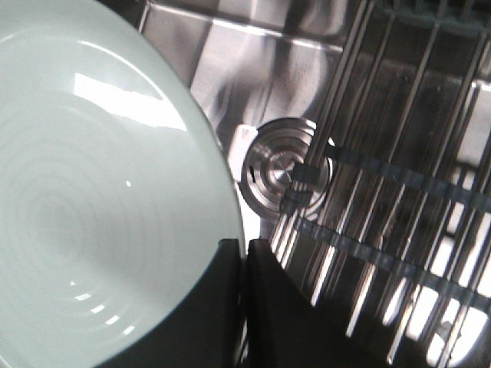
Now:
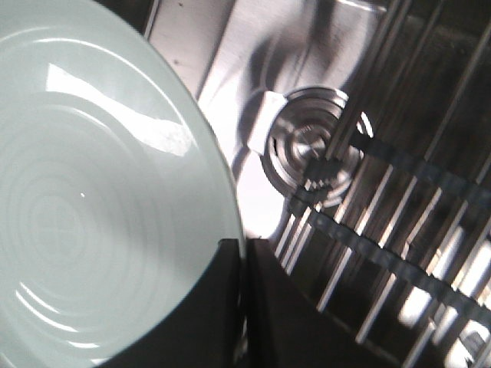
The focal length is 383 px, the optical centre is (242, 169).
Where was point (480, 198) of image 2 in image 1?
[438, 188]
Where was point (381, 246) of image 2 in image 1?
[360, 241]
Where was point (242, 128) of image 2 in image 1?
hidden
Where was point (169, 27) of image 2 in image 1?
hidden
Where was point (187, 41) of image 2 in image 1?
hidden
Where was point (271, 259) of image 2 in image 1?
on the gripper
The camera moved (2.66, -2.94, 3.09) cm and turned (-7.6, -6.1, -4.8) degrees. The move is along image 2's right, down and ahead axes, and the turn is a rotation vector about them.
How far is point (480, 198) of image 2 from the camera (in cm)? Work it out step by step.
Same point in image 1: (438, 188)
Lens distortion: small
Without the rotation = (438, 188) rotated by (7.6, 6.1, 4.8) degrees = (492, 156)
Disparity in y = 156 - 198 = -42 px
Pixels from centre = 156 - 169 = -13 px
Depth = (focal length × move down - pixels from centre × move ahead) / disparity = (383 × (-2.94) - (-13) × 3.09) / (-42) = (-1126.02 - (-40.17)) / (-42) = -1085.85 / (-42) = 25.9 cm
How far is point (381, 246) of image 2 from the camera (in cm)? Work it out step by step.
Same point in image 1: (360, 241)
Lens distortion: small
Without the rotation = (360, 241) rotated by (7.6, 6.1, 4.8) degrees = (399, 203)
Disparity in y = 203 - 246 = -43 px
Pixels from centre = 203 - 169 = 34 px
Depth = (focal length × move down - pixels from centre × move ahead) / disparity = (383 × (-2.94) - 34 × 3.09) / (-43) = (-1126.02 - 105.06) / (-43) = -1231.08 / (-43) = 28.6 cm
